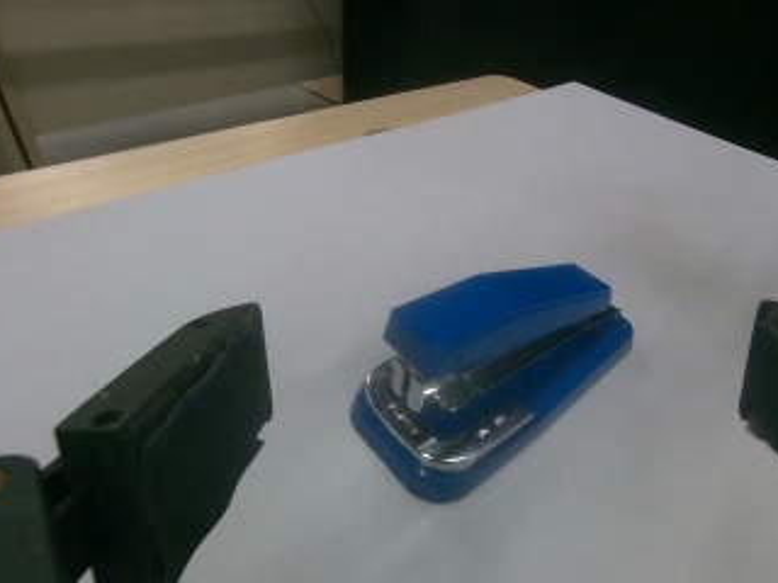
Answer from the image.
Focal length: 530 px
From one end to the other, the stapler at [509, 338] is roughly 11.4 cm.
